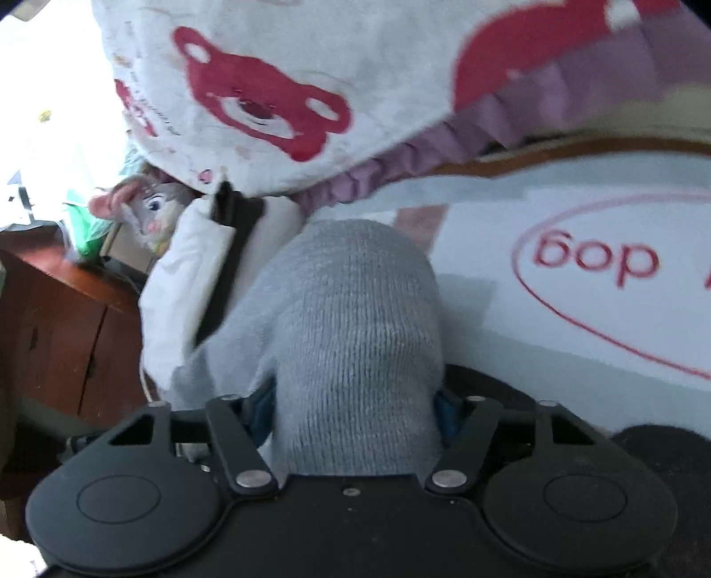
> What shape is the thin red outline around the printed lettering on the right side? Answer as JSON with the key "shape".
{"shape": "oval"}
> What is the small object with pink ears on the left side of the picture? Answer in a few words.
A plush toy
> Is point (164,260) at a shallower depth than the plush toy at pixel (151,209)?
yes
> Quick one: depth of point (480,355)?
approximately 7.3 in
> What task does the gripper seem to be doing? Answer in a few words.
Picking up a grey knitted item
